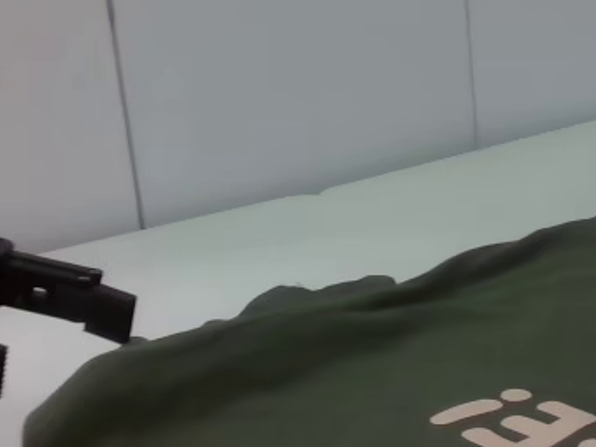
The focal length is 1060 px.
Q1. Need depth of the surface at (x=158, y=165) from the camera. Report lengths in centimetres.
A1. 95.0

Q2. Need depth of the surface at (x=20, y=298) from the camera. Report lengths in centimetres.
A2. 50.3

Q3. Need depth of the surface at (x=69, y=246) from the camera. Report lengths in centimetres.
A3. 91.9

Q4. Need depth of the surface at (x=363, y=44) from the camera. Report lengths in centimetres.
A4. 103.7

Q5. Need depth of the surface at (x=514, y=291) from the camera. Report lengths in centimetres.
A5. 62.8

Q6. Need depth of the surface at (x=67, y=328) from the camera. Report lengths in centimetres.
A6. 68.2

